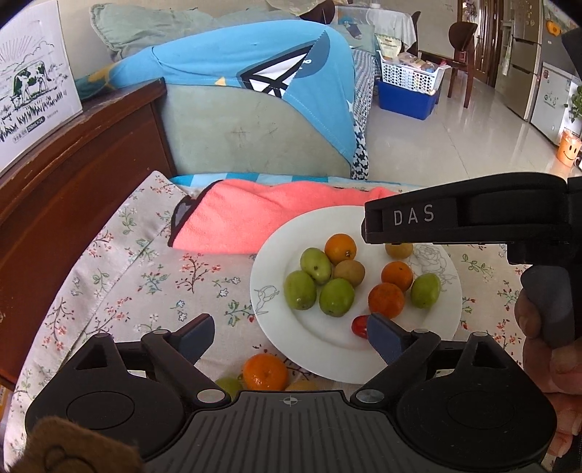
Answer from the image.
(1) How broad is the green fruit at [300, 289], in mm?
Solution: Approximately 27 mm.
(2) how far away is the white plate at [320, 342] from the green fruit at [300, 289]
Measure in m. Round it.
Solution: Approximately 0.05 m.
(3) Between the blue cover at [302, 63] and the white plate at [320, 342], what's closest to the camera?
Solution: The white plate.
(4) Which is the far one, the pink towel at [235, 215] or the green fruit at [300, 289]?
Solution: The pink towel.
